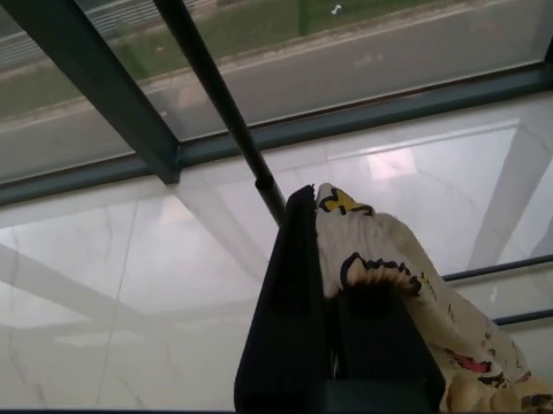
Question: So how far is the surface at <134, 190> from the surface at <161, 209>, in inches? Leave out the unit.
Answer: 6.4

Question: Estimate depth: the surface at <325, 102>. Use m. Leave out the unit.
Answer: 1.321

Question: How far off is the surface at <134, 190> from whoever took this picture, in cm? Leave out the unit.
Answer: 146.7

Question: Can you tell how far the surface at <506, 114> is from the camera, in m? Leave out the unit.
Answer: 1.229

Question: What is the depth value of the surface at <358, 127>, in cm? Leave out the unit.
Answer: 133.4

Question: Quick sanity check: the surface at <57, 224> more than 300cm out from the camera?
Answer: no

